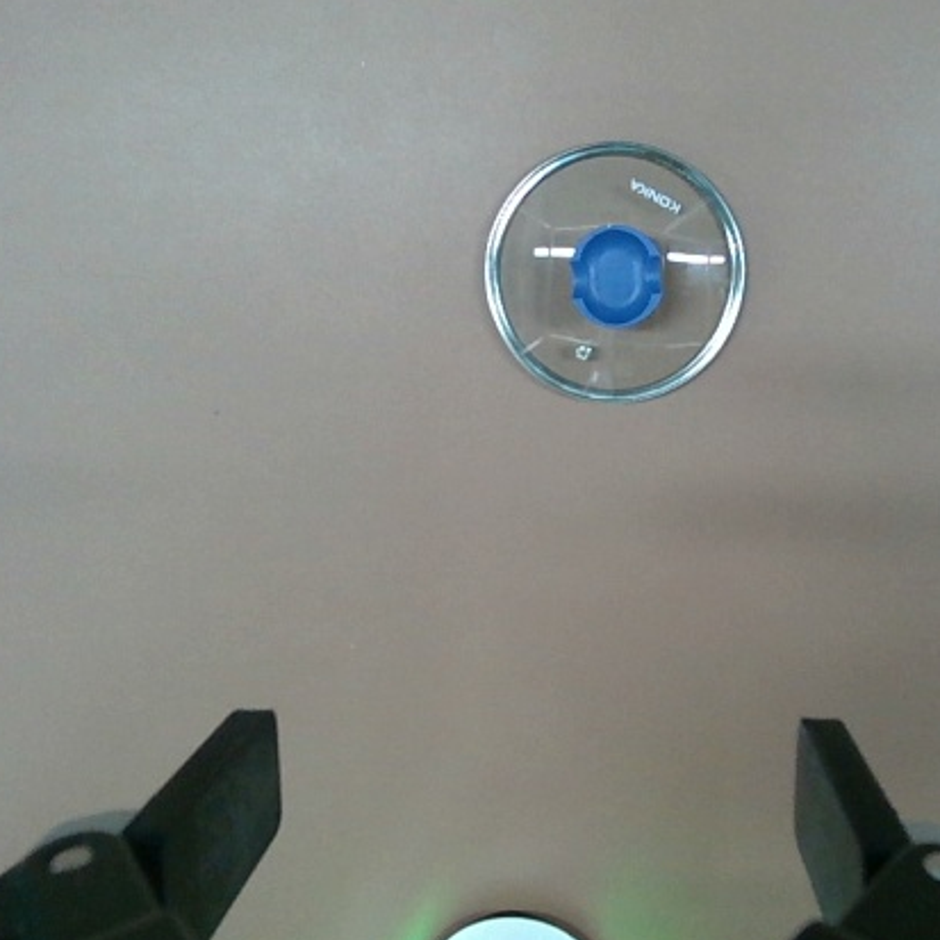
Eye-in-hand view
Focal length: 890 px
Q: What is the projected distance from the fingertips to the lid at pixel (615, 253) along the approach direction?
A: 38.5 cm
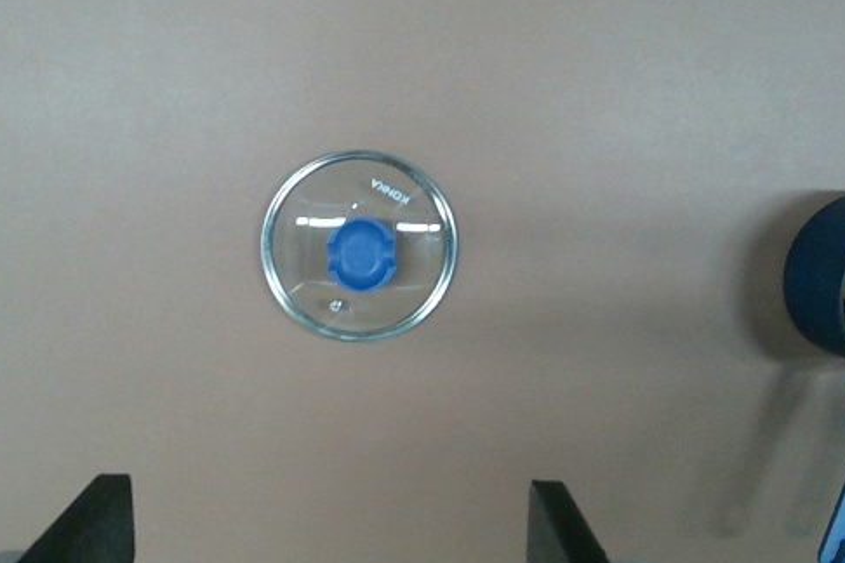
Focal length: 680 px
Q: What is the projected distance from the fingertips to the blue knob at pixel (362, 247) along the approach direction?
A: 38.9 cm
